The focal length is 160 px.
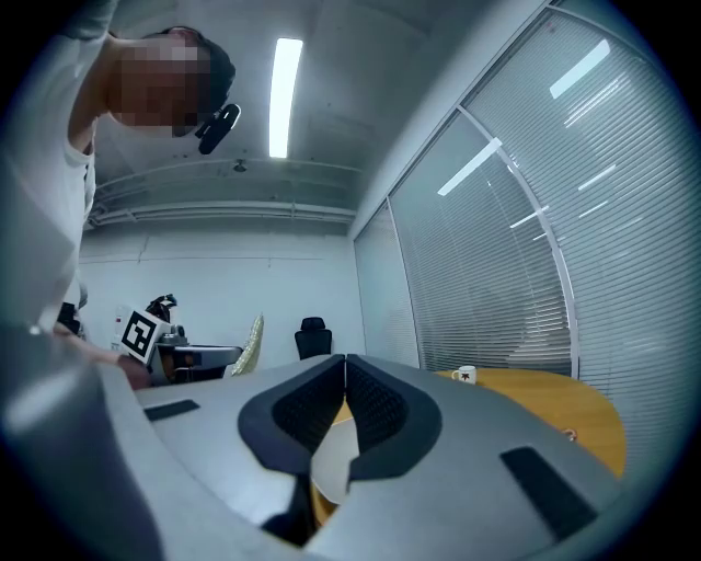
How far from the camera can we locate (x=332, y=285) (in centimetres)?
272.9

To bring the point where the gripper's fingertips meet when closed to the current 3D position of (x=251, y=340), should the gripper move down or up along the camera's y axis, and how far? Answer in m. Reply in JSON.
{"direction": "down", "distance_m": 0.051}

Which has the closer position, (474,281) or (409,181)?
(474,281)

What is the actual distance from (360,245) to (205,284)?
2.60 meters

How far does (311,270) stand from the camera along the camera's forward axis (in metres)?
2.73

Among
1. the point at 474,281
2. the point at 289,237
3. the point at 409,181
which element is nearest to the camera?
the point at 474,281

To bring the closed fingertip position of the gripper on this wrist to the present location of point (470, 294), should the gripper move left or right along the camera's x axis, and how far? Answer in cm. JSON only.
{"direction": "right", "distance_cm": 78.7}

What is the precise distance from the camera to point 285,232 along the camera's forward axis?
2.81 m

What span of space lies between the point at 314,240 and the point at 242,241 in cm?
128.1

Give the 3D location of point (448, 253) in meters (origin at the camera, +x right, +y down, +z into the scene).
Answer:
(0.722, -0.155, 1.083)

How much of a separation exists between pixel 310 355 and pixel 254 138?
3.56 metres

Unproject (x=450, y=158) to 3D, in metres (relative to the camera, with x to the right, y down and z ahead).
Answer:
(0.772, -0.888, 0.976)

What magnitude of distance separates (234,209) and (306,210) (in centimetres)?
113.7

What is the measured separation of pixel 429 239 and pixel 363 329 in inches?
69.89

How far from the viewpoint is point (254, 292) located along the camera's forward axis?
7.706 ft

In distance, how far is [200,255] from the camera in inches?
86.96

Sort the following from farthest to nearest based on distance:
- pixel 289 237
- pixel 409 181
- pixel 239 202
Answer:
1. pixel 289 237
2. pixel 239 202
3. pixel 409 181

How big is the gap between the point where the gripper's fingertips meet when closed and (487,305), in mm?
1086

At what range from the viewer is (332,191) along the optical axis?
9.806 ft

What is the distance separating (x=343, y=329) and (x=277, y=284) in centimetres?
126.9

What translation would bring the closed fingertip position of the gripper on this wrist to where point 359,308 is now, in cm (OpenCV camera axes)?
(18.3, 50.8, 260.0)

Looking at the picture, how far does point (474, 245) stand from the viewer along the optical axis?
883 millimetres

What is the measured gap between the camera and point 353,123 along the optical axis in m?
1.98

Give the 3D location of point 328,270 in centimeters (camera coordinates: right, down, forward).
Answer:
(-36.6, -8.4, 280.5)

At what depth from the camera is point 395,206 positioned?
168.2 cm

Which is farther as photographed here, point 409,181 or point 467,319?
point 409,181
